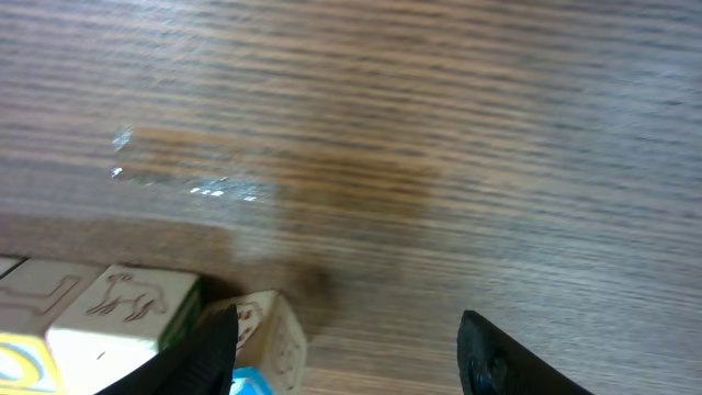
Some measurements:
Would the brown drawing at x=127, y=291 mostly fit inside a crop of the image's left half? yes
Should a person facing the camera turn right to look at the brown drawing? yes
